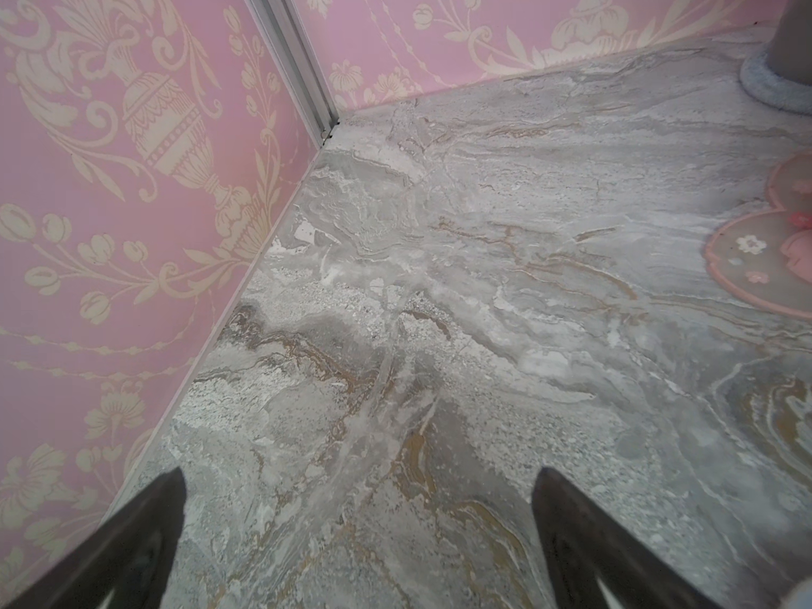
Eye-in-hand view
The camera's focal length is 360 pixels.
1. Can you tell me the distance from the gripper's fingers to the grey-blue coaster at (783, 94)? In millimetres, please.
352
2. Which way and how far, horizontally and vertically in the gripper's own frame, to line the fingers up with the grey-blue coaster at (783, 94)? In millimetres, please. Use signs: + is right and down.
(280, -86)
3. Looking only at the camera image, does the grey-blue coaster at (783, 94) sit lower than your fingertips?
no
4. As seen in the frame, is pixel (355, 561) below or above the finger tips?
below
